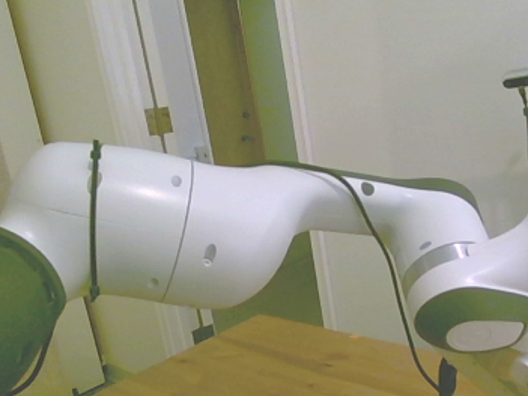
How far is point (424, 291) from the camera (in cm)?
51.0
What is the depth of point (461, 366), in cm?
68.9
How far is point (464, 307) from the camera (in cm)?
49.3
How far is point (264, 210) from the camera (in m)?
0.42
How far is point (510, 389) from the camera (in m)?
0.64
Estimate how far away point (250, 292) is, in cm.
42.9
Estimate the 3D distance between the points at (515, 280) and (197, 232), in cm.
26.9
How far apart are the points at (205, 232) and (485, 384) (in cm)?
40.8
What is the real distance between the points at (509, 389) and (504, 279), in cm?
19.4
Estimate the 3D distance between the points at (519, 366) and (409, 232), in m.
0.17
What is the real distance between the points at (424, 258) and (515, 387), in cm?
21.1
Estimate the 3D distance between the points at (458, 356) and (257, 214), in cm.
36.4
